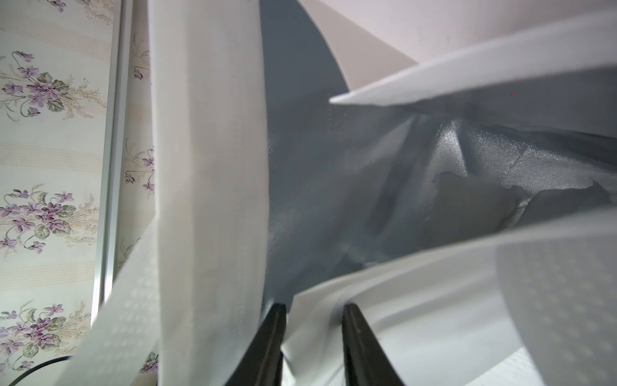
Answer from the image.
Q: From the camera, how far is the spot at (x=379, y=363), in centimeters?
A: It's roughly 6.3 cm from the lens.
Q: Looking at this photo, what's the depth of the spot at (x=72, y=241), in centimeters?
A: Somewhere near 44.2 cm.
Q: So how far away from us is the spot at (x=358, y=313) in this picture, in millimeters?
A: I'd say 86 mm.
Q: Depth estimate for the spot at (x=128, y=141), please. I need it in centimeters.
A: 49.4 cm, roughly.
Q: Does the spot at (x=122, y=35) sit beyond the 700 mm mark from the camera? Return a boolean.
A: False
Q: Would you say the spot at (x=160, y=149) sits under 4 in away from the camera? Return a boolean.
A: True
